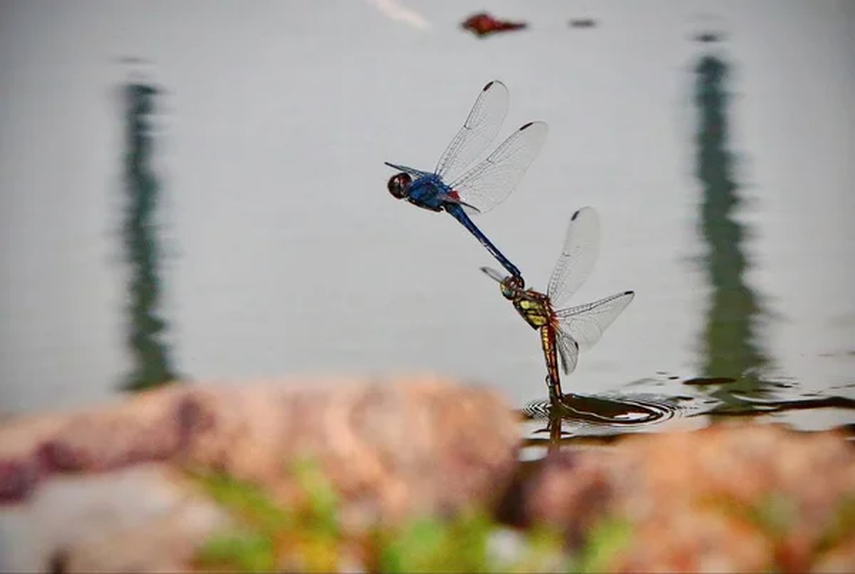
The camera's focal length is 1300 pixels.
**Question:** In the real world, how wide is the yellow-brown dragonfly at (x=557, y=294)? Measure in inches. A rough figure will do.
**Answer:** 2 inches

